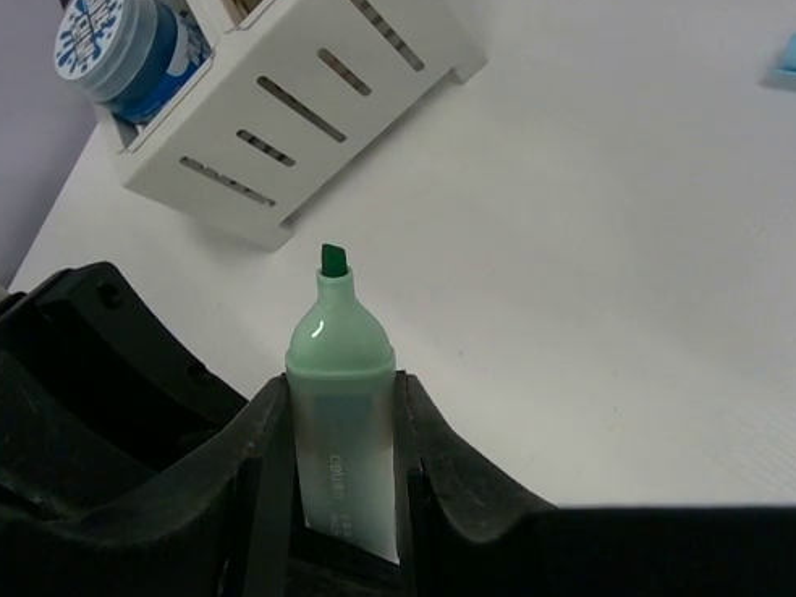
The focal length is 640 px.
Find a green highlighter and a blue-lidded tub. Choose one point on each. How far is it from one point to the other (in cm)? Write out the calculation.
Green highlighter: at (342, 355), depth ≈ 13.2 cm
Blue-lidded tub: at (127, 50), depth ≈ 31.2 cm
Offset in the image plane ≈ 17.7 cm
Depth offset = 31.2 − 13.2 = 18.0 cm
Total distance = √(offset in the image plane² + depth offset²) = √(17.7² + 18.0²) = 25.2 cm
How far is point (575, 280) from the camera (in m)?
0.332
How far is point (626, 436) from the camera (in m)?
0.304
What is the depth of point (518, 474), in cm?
32.8
